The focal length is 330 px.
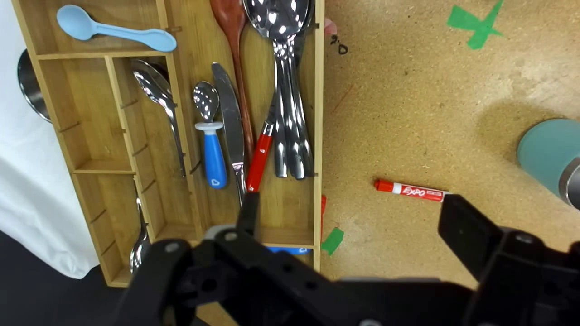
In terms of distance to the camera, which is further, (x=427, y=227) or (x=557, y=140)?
(x=427, y=227)

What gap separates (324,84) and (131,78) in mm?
249

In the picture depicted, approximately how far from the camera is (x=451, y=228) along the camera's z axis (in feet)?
0.493

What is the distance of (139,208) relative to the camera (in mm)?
439

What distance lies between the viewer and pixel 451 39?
1.418ft

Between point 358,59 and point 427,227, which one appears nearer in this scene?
point 358,59

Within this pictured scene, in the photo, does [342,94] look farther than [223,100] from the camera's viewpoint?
Yes

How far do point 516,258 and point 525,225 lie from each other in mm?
545

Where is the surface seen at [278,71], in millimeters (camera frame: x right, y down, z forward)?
(-11, -93, 334)

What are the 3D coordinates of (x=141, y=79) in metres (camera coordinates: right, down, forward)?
(-0.156, -0.090, 0.347)

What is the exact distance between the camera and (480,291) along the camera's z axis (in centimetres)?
7.9

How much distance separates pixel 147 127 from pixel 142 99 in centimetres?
3.4

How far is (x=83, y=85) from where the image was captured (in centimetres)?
37.7

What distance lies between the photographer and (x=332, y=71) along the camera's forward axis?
464 mm

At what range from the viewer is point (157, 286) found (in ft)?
0.294

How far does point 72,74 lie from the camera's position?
371mm

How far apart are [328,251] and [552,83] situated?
16.31 inches

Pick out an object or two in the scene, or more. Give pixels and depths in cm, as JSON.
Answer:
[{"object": "red-handled utensil", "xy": [260, 159], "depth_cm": 37.9}, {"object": "silver knife", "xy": [230, 120], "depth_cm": 36.6}]
